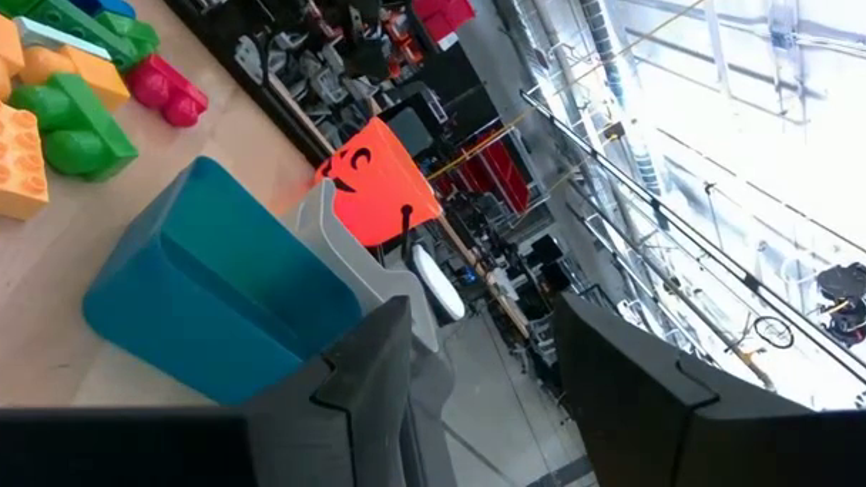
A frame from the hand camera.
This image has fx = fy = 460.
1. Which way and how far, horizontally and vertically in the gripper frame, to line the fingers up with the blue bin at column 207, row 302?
left: 13.0 cm; down: 6.3 cm
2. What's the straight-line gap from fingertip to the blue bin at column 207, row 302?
~18.5 cm
